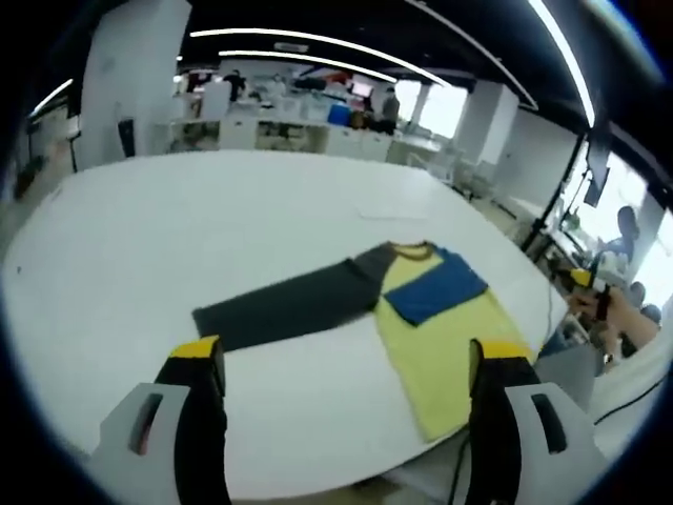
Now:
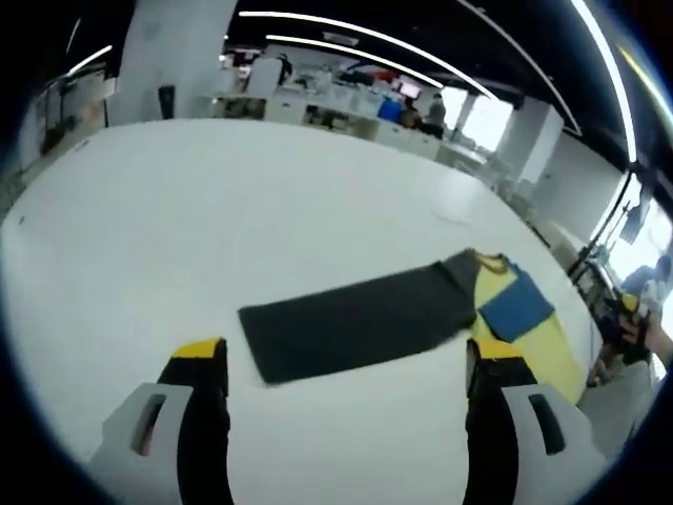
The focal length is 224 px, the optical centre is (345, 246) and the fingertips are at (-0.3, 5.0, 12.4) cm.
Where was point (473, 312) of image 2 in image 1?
[377, 298]
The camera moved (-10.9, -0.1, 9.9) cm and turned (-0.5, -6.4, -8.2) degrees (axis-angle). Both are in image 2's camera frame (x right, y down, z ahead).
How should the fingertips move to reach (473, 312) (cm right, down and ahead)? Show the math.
Same point in image 1: (377, 298)
Lens distortion: too large to triangulate
Estimated depth ≈ 29.1 cm
Right of the camera ≈ 19.6 cm
Down from the camera ≈ 10.2 cm
Offset = (right, down, depth) - fingertips = (19.6, 10.2, 29.1) - (-0.3, 5.0, 12.4) = (19.9, 5.2, 16.7) cm
Would closing now pinch that exact spot? no
